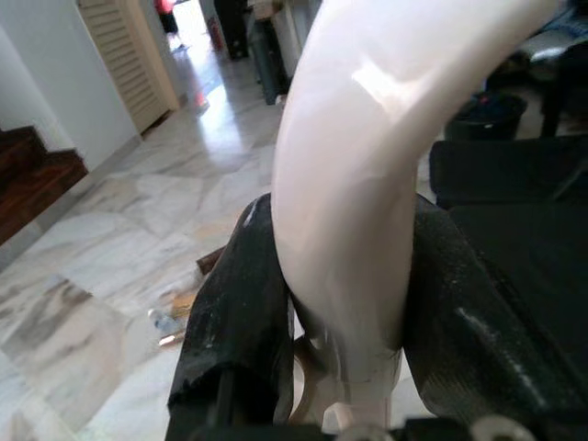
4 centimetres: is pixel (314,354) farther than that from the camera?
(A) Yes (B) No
(A)
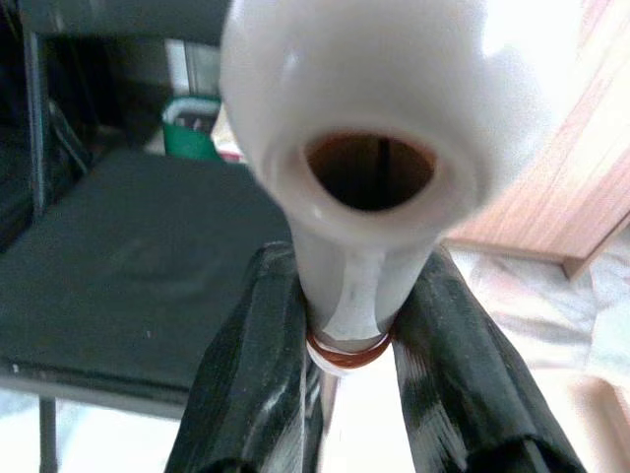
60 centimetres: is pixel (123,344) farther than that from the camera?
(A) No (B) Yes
(A)
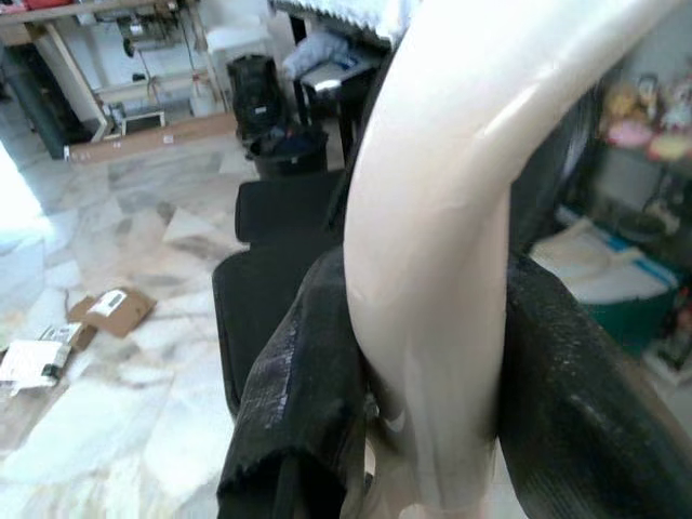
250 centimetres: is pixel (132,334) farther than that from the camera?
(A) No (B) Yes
(A)
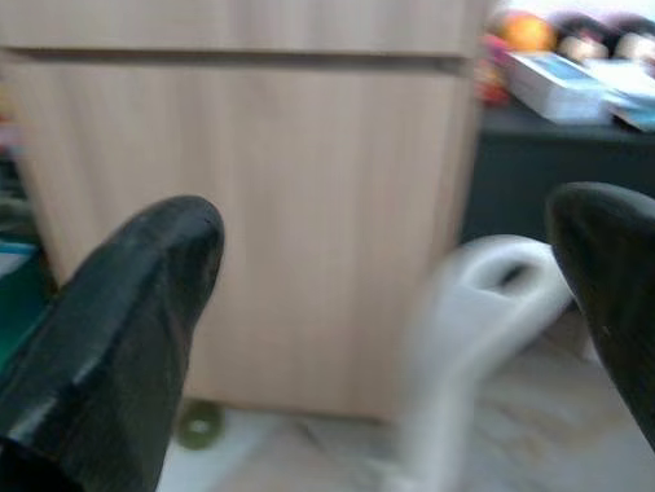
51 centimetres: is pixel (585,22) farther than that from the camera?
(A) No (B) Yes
(B)
